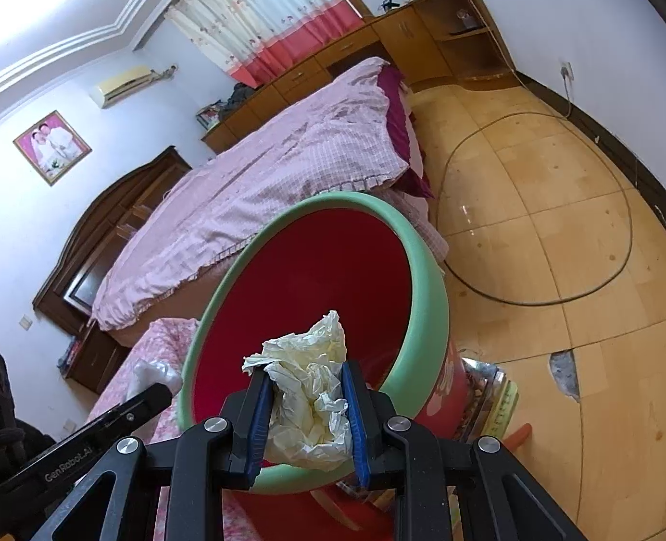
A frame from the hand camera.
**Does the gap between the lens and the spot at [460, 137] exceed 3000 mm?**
No.

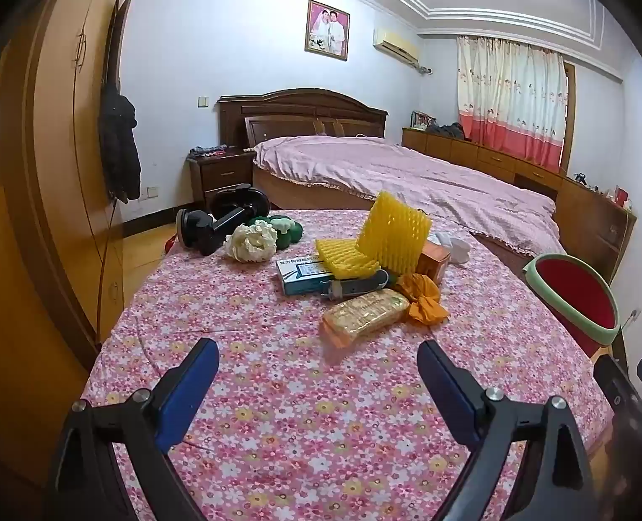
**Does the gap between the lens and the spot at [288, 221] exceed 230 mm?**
Yes.

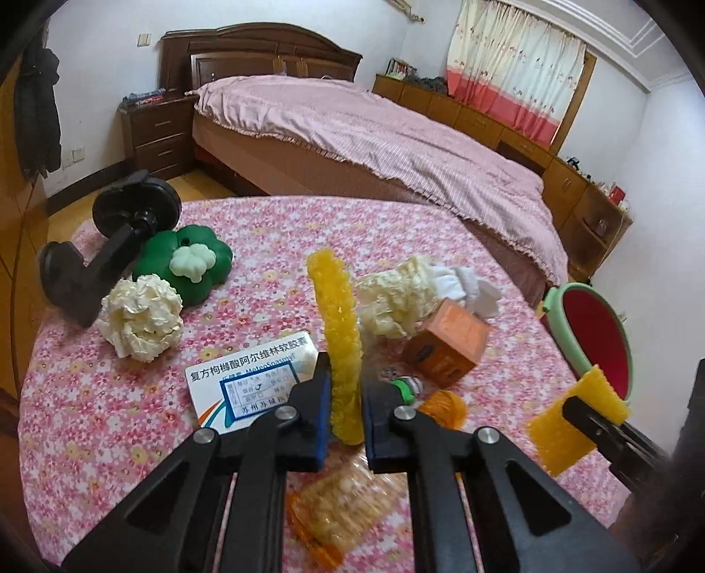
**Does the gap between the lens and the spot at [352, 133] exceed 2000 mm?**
No.

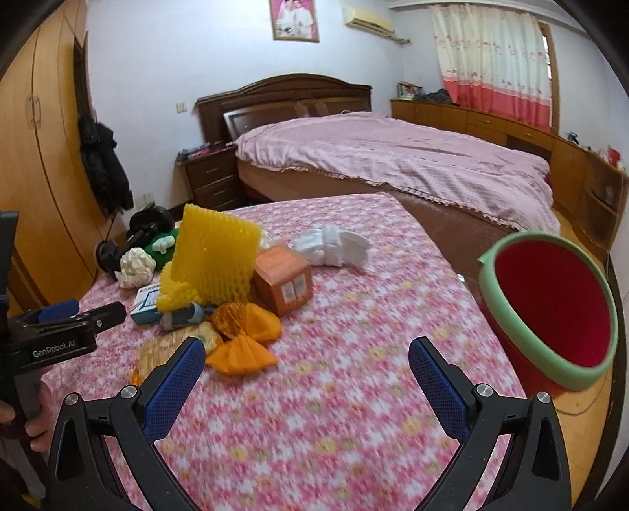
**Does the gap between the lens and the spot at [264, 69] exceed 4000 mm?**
No.

